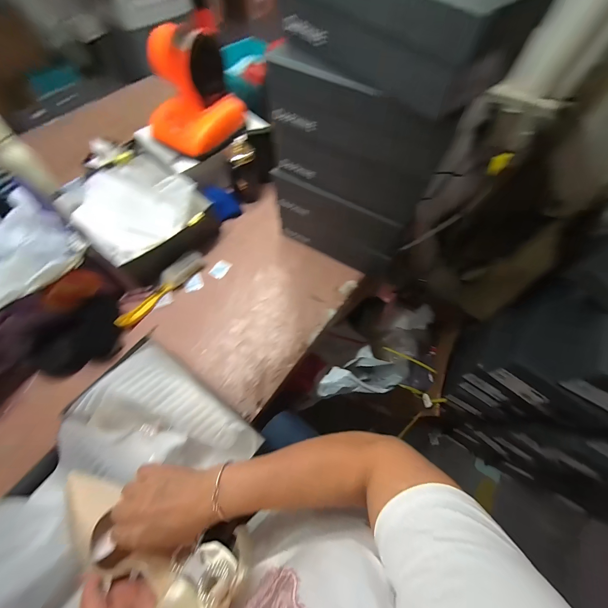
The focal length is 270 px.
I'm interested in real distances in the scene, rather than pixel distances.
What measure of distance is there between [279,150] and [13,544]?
758mm

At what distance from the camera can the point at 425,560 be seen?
0.611ft

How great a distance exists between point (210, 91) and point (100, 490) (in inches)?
32.72

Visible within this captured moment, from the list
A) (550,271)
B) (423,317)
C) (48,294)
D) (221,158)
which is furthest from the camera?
(423,317)

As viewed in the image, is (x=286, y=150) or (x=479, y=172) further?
(x=479, y=172)

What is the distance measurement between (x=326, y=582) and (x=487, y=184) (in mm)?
758

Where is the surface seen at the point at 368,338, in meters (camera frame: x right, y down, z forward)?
(0.218, 0.118, 0.903)

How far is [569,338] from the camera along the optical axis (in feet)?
1.659

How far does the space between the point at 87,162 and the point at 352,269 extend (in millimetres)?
788

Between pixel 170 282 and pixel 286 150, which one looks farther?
pixel 170 282

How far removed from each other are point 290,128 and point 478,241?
1.756 ft

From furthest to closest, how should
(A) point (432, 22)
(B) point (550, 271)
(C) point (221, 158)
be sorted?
1. (C) point (221, 158)
2. (B) point (550, 271)
3. (A) point (432, 22)

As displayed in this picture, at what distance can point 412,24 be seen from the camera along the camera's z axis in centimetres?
29.0

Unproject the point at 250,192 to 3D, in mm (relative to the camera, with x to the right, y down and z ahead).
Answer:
(-156, -328, 783)

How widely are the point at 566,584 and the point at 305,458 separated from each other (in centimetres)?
135.9

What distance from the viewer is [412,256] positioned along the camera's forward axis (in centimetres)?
89.1

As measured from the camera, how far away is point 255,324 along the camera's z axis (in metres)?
0.613

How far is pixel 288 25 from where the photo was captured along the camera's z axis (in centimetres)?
38.9

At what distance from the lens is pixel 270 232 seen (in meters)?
0.747

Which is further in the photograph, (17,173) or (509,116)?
(17,173)

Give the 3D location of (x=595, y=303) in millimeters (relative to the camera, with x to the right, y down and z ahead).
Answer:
(523, -1, 478)

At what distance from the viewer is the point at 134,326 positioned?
598 mm

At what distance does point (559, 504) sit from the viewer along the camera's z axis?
970mm
